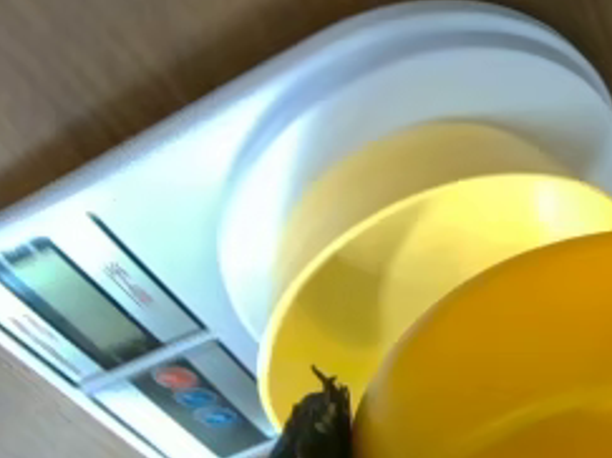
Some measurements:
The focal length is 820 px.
distance from camera to the spot at pixel <318, 446> - 8.1 cm
distance from camera to the spot at pixel <283, 290> - 21.6 cm
distance from camera to the spot at pixel <295, 149> - 23.9 cm
distance from camera to the spot at pixel <39, 192> - 26.3 cm
distance from camera to the spot at pixel <232, 401> - 32.7 cm
distance from camera to the spot at pixel <341, 333> - 28.1 cm
the spot at pixel <112, 353> → the spot at pixel <341, 333> length - 8.3 cm
